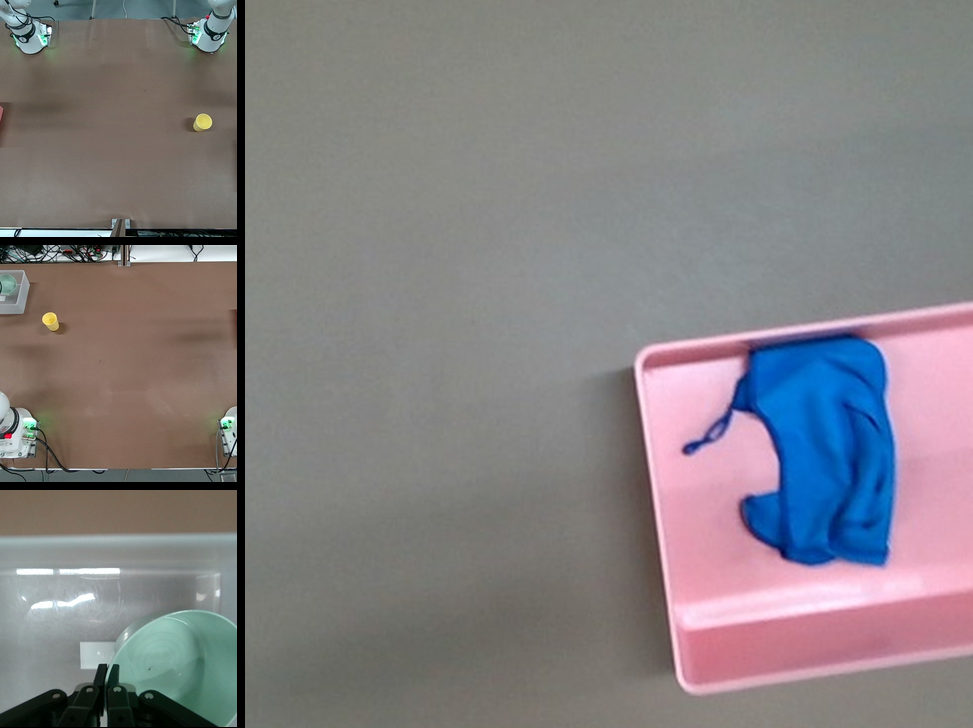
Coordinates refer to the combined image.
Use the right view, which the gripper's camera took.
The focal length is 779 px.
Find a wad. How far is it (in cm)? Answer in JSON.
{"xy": [825, 446], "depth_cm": 59.5}
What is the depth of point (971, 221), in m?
0.598
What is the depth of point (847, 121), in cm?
58.6
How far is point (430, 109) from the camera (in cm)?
58.2
